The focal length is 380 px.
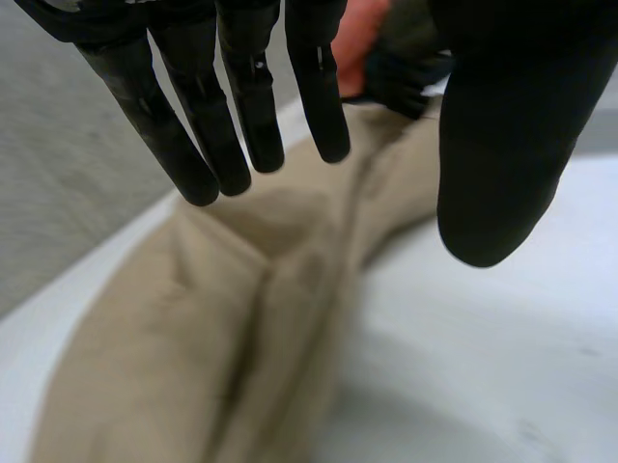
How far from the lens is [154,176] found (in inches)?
29.00

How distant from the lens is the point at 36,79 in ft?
1.867

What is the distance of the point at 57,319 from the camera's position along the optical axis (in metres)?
0.530

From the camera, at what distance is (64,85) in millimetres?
595

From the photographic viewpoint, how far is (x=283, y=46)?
35.46 inches

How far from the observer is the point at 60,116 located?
59.6 cm
